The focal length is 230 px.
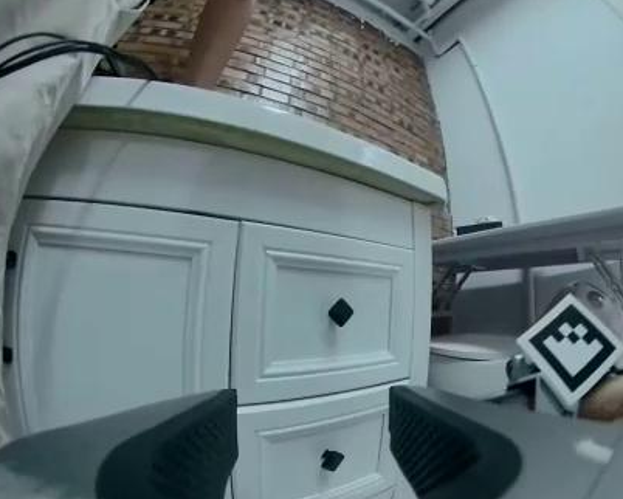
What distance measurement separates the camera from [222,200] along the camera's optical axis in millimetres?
258

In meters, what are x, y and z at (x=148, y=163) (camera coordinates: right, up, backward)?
(-0.182, 0.100, -0.225)

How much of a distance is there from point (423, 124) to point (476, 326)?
1039 millimetres

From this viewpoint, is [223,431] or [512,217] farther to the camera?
[512,217]

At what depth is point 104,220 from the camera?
198mm

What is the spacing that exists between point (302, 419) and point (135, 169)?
0.360 metres

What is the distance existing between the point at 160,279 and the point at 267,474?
277 mm

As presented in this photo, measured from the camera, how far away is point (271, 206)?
0.929 ft

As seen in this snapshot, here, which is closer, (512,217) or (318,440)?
(318,440)

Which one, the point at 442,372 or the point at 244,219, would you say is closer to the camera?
the point at 244,219

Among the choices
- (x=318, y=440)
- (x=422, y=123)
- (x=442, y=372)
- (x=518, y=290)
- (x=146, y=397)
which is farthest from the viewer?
(x=422, y=123)

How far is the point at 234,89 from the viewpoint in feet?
2.443

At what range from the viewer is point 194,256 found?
23.6 centimetres

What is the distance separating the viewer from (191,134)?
9.49 inches

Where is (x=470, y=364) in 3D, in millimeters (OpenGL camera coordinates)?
(374, -264, -450)

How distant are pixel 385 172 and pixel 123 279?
355 mm

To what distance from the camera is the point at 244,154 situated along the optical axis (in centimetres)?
27.6

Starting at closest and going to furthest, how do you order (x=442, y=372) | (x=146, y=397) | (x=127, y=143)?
1. (x=146, y=397)
2. (x=127, y=143)
3. (x=442, y=372)

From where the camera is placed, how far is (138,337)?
0.198m

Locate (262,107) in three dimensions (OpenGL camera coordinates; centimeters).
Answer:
(-5.7, 17.1, -25.8)

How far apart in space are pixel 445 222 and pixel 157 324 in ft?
3.898

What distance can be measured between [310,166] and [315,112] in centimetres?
70.4

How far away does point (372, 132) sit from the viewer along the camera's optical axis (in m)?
0.966
